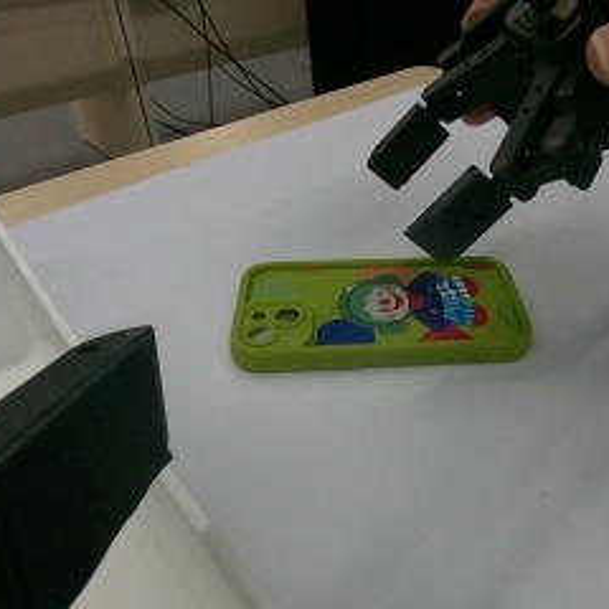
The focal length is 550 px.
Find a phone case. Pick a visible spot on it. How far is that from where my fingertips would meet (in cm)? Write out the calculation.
Where the fingertips would meet: at (428, 342), depth ~ 11.4 cm
Phone case: at (333, 313), depth ~ 28.9 cm
Ahead = object depth - fingertip depth = 28.9 - 11.4 = 17.5 cm
Right of the fingertips ~ -3.5 cm
Down from the fingertips ~ -0.3 cm
Distance = sqrt(ahead**2 + right**2 + down**2) = sqrt(17.5**2 + (-3.5)**2 + (-0.3)**2) = 17.8 cm
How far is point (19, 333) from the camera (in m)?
0.26
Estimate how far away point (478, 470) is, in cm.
22.9
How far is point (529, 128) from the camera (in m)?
0.20
